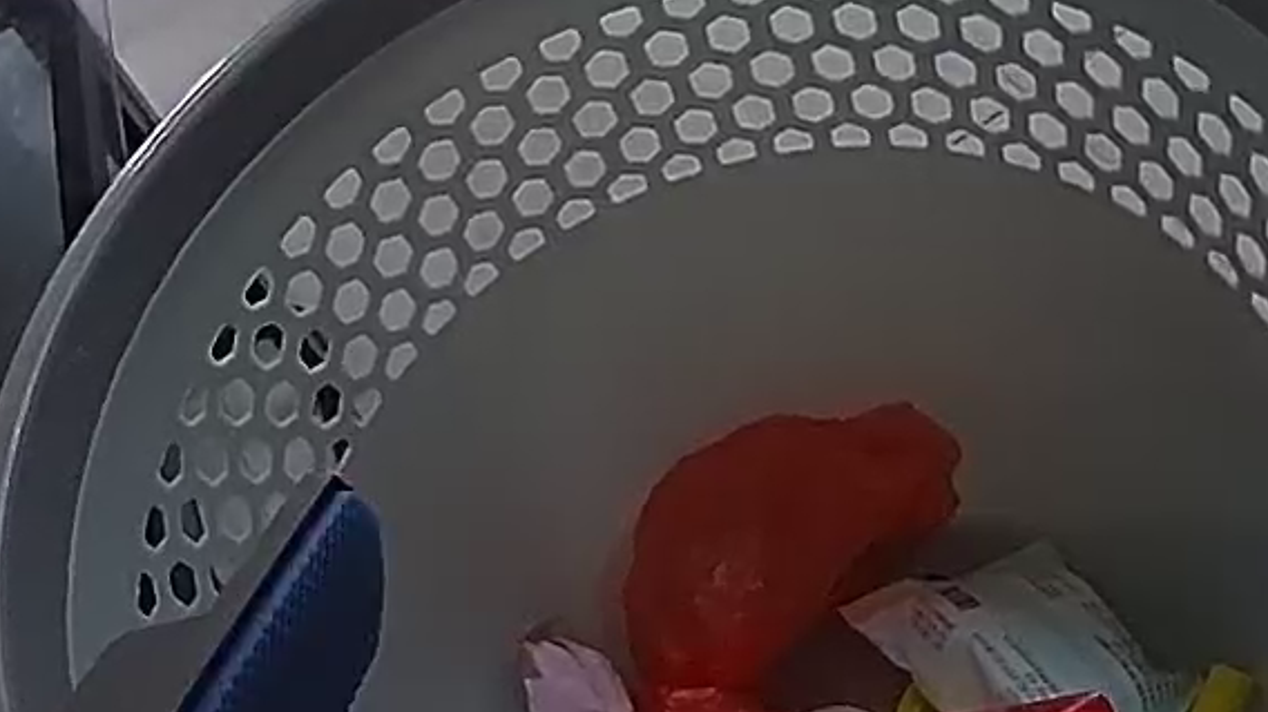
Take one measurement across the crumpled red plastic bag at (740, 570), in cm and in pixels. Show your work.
True size ≈ 6.5 cm
Edge pixels: (640, 509), (830, 626)
Size in the image = sqrt((830 - 640)^2 + (626 - 509)^2) = 223 px
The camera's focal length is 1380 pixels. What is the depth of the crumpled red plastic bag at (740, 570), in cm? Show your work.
Distance = focal length * true size / size in the image = 1380 * 6.5 / 223 = 40.2 cm
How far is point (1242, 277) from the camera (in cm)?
27.8
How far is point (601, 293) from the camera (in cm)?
34.3
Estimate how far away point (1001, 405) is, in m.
0.35
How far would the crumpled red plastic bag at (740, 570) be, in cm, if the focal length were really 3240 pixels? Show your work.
Distance = focal length * true size / size in the image = 3240 * 6.5 / 223 = 94.4 cm
